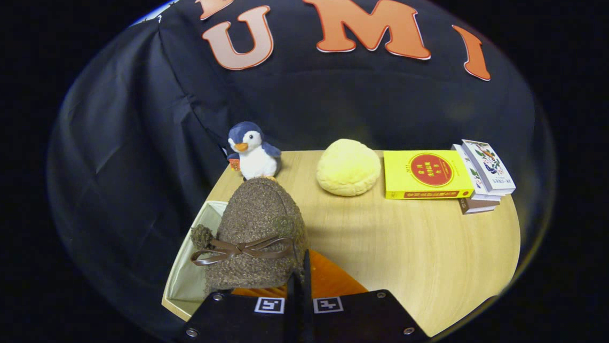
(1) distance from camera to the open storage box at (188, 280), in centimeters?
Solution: The open storage box at (188, 280) sits about 21.3 cm away.
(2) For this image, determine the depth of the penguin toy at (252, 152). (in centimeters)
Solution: About 48.5 cm from the camera.
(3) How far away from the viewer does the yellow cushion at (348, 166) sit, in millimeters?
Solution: The camera is 396 mm from the yellow cushion at (348, 166).
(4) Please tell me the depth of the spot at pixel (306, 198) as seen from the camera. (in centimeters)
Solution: Somewhere near 48.3 cm.
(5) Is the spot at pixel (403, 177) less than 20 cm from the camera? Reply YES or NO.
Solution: NO
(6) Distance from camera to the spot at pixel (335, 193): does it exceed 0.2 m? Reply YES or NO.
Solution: YES
